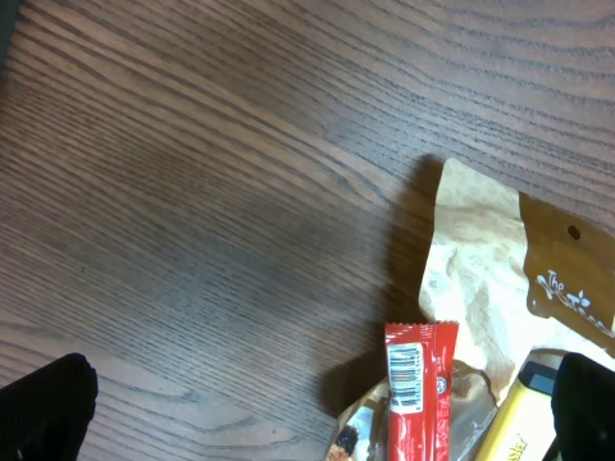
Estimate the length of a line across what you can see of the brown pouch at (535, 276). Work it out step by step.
Physical span ≈ 9.3 cm
Edge pixels: (488, 379), (566, 212)
Span in pixels = √((566 - 488)² + (379 - 212)²) = 184 px
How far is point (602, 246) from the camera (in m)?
0.211
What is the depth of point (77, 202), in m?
0.215
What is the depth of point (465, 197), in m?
0.191
